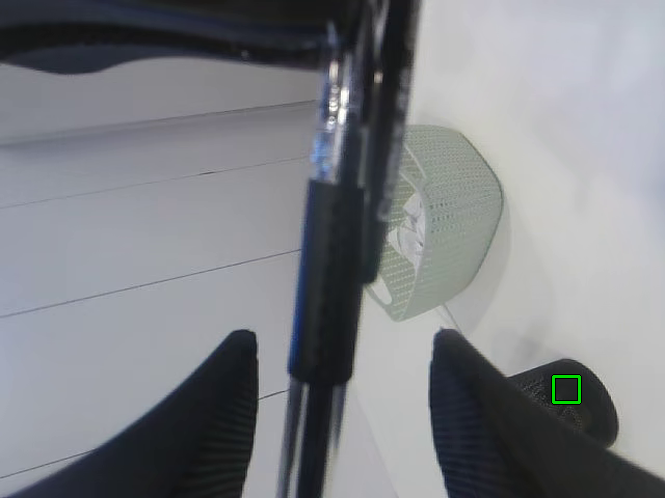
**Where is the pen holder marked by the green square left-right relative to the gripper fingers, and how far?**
It's 190 millimetres to the right.

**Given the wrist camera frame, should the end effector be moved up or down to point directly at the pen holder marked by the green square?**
I'd say down.

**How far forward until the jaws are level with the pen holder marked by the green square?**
About 251 millimetres, forward only.

